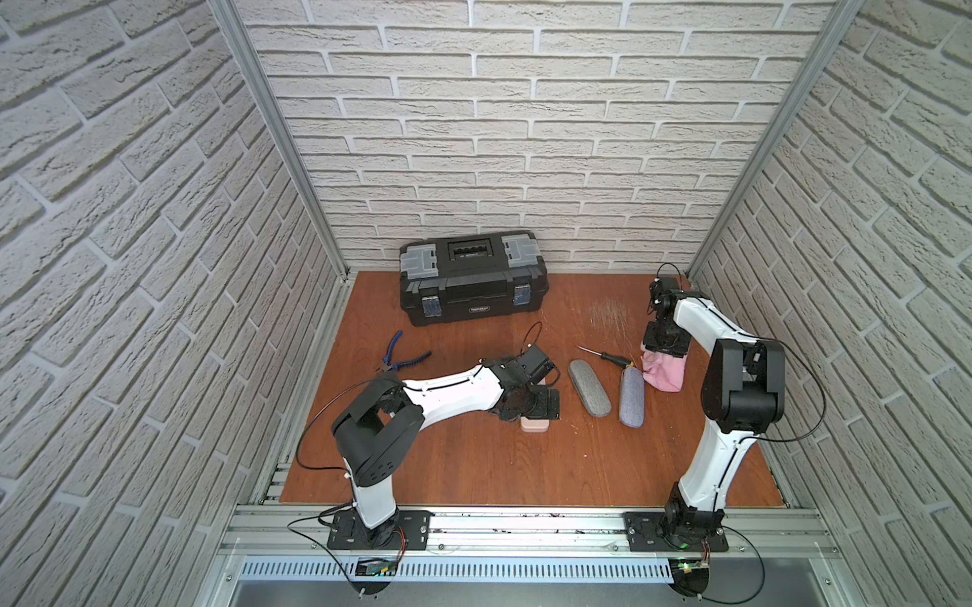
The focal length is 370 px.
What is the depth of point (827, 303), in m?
0.749
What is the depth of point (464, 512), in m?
0.789
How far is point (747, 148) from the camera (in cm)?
94.1
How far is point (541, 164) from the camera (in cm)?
97.7
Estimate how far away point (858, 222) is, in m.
0.685
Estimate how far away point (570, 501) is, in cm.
80.0
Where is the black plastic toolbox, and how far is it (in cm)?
(470, 277), 97.4 cm
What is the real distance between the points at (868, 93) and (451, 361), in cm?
103.6
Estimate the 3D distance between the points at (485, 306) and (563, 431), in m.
0.397
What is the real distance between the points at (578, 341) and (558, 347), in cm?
6.3
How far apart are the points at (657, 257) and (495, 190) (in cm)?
59.5
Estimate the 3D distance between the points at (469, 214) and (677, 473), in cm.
87.2
